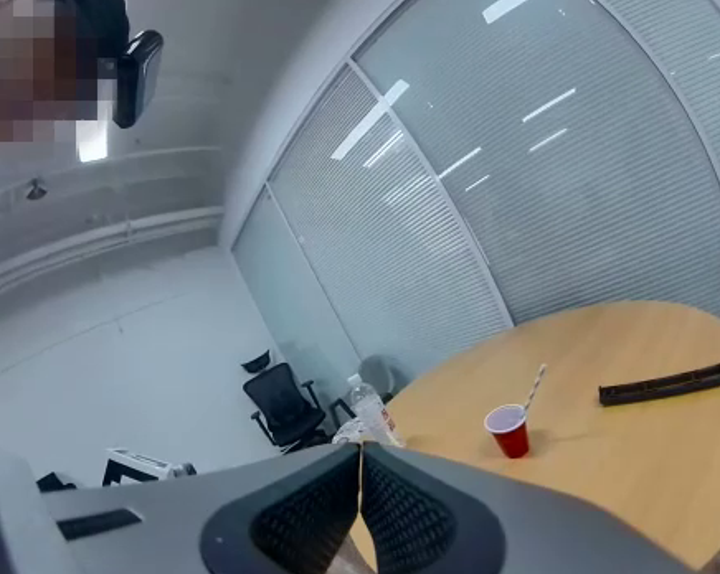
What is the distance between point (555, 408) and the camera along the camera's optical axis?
385mm

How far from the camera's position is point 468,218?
1.10 m

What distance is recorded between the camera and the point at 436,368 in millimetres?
997

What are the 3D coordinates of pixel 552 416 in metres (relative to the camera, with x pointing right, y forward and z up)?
(0.379, 0.371, -0.243)

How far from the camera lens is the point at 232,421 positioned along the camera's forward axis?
2160mm

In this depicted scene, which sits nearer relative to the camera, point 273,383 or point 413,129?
point 413,129

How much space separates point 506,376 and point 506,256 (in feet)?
2.02

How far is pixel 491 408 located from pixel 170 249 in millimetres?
3175

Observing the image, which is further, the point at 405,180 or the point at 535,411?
the point at 405,180

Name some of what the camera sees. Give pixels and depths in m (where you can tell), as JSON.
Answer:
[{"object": "black bar", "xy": [669, 385]}, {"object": "cup", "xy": [511, 432], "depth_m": 0.323}]

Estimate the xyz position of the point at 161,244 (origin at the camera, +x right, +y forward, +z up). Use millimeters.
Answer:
(-2205, 2386, 528)

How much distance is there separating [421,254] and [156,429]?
9.009ft

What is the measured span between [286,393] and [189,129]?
3.03 m

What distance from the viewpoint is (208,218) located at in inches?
96.44

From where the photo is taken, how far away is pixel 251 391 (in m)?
2.27

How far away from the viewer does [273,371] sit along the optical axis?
2443mm

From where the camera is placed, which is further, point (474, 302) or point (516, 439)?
point (474, 302)

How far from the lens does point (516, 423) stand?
347 millimetres
